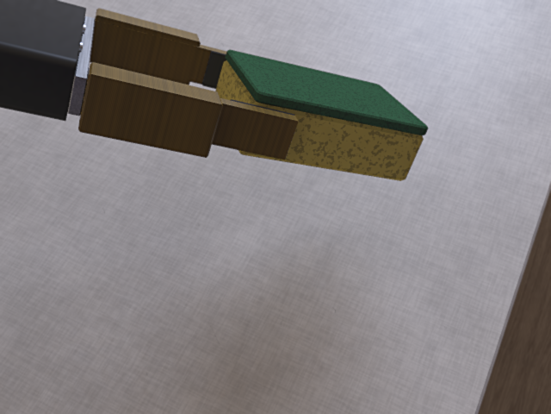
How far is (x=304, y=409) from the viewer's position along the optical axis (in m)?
0.415

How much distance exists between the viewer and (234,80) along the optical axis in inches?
15.00

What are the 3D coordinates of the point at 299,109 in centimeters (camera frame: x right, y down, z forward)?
(1.3, -5.3, 35.7)

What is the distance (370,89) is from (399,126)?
54 millimetres

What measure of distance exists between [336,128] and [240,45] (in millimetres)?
244

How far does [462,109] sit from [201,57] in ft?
0.760

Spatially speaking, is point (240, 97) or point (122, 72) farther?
point (240, 97)

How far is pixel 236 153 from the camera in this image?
521 mm

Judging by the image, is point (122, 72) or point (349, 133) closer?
point (122, 72)

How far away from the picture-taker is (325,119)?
36.6cm

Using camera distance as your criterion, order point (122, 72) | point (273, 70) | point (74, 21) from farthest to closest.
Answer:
1. point (273, 70)
2. point (74, 21)
3. point (122, 72)

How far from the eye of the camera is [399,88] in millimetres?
550

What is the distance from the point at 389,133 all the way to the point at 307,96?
2.12 inches

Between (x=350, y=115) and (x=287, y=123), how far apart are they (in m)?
0.043

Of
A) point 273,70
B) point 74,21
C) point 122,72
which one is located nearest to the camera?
point 122,72

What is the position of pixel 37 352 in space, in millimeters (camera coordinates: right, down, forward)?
(-159, 97, 442)

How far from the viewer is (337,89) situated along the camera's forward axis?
0.401 metres

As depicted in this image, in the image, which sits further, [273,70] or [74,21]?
[273,70]

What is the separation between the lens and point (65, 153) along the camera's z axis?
52.8 centimetres

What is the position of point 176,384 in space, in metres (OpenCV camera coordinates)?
(-0.064, 0.114, 0.427)

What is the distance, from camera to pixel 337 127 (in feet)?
1.214

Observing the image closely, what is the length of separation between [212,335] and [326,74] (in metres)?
0.187

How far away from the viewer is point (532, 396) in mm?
1062
